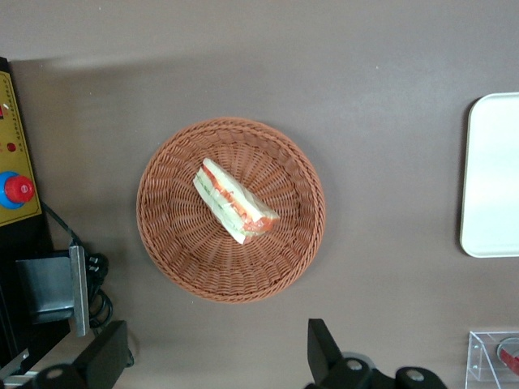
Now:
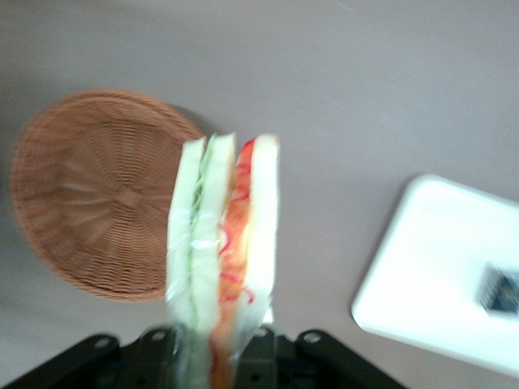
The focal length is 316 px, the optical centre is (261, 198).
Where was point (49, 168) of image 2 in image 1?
[163, 209]
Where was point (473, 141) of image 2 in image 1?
[510, 49]
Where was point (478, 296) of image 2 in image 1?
out of view
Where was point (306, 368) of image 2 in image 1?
on the gripper
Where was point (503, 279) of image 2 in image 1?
out of view
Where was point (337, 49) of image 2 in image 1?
[358, 25]
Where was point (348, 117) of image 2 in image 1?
[388, 75]
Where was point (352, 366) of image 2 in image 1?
on the gripper
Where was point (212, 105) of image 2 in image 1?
[272, 110]
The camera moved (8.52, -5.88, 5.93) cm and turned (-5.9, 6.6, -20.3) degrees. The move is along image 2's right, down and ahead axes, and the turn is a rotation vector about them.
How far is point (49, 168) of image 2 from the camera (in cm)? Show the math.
In image 1: (163, 209)
Lens distortion: small
Corrected for the turn = (163, 209) rotated by (5.9, -6.6, 20.3) degrees = (130, 134)
Disparity in x = 130 − 49 = 81 px
Pixels from centre = 130 − 261 = -131 px
Depth = (focal length × move right − pixels from centre × move ahead) / disparity = (316 × 8.52 − (-131) × 5.93) / 81 = (2692.32 − (-776.83)) / 81 = 3469.15 / 81 = 42.8 cm
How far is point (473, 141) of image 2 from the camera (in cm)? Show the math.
In image 1: (510, 49)
Lens distortion: small
Corrected for the turn = (510, 49) rotated by (5.9, -6.6, 20.3) degrees = (503, 110)
Disparity in y = 110 − 141 = -31 px
Pixels from centre = 110 − 198 = -88 px
Depth = (focal length × move down − pixels from centre × move ahead) / disparity = (316 × (-5.88) − (-88) × 5.93) / (-31) = (-1858.08 − (-521.84)) / (-31) = -1336.24 / (-31) = 43.1 cm
